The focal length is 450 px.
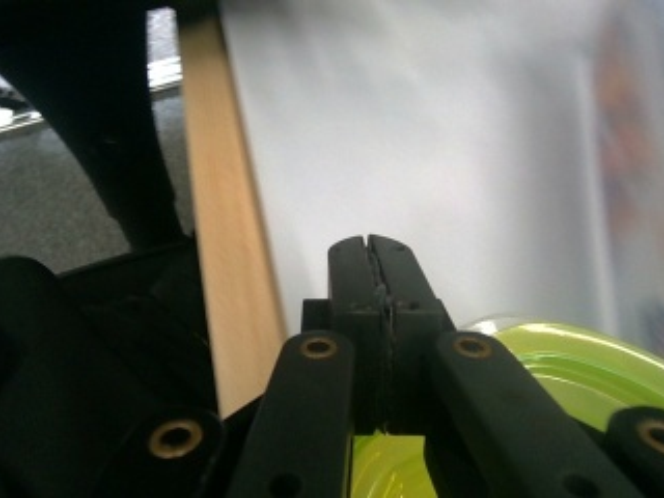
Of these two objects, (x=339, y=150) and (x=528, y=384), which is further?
(x=339, y=150)

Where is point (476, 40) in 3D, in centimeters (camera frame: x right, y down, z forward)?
(6.9, -9.9, 21.4)

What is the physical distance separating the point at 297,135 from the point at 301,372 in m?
0.151

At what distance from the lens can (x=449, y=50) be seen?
0.213 m

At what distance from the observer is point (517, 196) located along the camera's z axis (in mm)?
179

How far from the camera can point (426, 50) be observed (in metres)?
0.214

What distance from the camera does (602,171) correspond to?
18.1cm

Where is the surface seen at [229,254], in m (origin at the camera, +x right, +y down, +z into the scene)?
(-0.042, 0.002, 0.185)

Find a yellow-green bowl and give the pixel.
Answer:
(613, 395)

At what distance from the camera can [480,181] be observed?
183 millimetres

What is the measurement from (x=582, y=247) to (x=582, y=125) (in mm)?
57

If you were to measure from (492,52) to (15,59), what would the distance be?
0.262 metres

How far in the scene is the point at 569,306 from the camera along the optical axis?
16.0 cm

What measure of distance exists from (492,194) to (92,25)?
9.43 inches

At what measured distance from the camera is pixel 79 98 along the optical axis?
29.1cm

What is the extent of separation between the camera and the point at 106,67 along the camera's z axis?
282mm

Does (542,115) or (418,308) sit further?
(542,115)

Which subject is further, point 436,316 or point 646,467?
point 436,316
